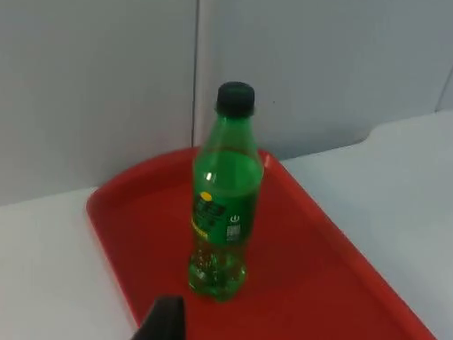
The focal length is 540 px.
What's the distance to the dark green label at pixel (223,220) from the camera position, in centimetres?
about 47.0 centimetres

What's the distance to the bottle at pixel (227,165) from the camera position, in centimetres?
about 44.6 centimetres

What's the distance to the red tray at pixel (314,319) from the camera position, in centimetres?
about 55.2 centimetres

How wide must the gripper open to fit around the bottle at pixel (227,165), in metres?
about 0.056 metres

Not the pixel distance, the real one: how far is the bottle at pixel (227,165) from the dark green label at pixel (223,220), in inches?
about 2.1 inches

